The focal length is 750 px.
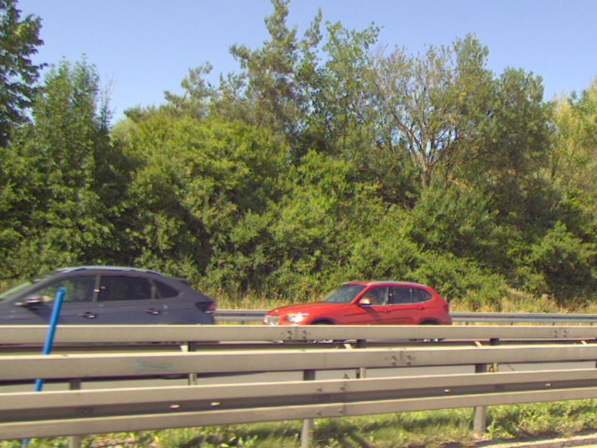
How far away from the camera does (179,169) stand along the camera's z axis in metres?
26.7

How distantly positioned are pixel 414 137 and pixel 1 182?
1719cm

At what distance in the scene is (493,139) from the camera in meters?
32.4

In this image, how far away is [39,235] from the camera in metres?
23.6

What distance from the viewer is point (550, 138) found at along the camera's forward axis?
131ft

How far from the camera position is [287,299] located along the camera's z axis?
11386 mm

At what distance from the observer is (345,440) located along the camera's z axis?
648 cm

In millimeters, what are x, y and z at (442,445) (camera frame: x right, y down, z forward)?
(1378, 2019, 6910)

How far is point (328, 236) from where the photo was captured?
28.3 meters

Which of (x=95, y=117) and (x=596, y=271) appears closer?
(x=95, y=117)

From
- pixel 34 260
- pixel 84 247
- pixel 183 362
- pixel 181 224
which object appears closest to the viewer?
pixel 183 362

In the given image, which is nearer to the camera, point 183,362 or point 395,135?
point 183,362

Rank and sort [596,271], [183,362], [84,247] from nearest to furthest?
[183,362], [84,247], [596,271]

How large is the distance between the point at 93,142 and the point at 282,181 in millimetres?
7625

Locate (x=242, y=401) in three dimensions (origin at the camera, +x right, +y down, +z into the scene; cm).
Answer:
(-44, 136, 593)

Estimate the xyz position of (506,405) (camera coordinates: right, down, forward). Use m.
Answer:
(2.26, 1.89, 7.88)

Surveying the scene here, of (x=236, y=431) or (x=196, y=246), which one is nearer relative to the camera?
(x=236, y=431)

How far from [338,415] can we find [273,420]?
0.71 m

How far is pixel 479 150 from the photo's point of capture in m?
35.3

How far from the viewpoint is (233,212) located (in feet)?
88.7

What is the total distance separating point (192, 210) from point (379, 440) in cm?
1998

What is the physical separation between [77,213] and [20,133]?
302 cm

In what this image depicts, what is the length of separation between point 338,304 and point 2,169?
1567cm
